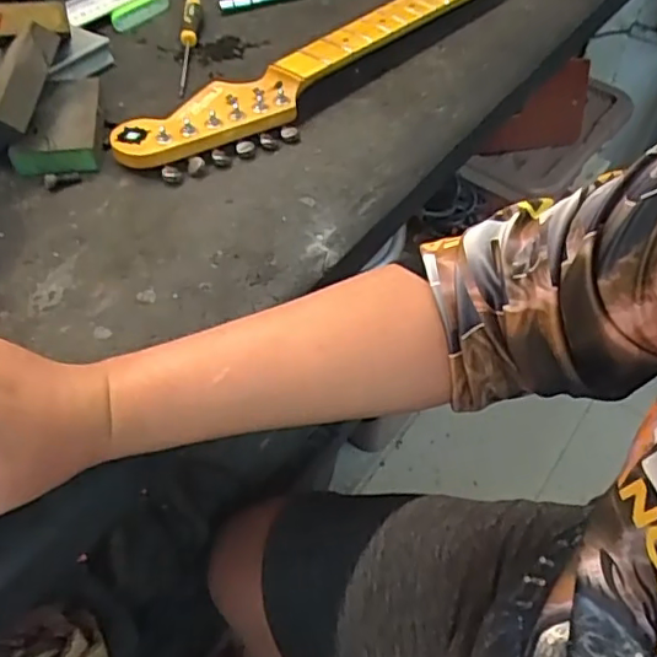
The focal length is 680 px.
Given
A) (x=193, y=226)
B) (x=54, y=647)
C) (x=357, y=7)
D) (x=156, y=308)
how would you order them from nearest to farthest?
(x=156, y=308)
(x=193, y=226)
(x=54, y=647)
(x=357, y=7)

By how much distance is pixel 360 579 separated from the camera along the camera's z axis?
0.576 meters

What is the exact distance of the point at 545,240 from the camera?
378 mm

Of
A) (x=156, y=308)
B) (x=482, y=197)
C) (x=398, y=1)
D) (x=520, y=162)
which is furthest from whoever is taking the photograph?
(x=520, y=162)

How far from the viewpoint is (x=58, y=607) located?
0.683m

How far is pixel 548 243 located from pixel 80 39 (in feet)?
1.753

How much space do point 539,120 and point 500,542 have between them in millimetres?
863

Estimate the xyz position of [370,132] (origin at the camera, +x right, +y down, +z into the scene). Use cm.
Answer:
(4.0, -19.0, 65.1)

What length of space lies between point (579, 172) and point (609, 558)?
1.070m

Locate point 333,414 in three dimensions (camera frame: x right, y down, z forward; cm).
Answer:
(0.3, 5.3, 42.7)

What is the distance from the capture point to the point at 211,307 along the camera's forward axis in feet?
1.663

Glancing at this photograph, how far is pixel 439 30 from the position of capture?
30.24 inches

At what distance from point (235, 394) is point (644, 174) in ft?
0.830

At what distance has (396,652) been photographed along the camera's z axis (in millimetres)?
543

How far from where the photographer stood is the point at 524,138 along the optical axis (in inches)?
47.58

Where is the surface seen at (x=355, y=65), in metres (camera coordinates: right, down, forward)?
(0.028, -0.271, 0.693)

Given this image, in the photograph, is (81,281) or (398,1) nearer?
(81,281)

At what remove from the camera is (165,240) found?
540 millimetres

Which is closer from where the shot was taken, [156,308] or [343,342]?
[343,342]

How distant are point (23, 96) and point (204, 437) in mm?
339

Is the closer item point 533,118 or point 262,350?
point 262,350

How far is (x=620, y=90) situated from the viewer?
1.348 m
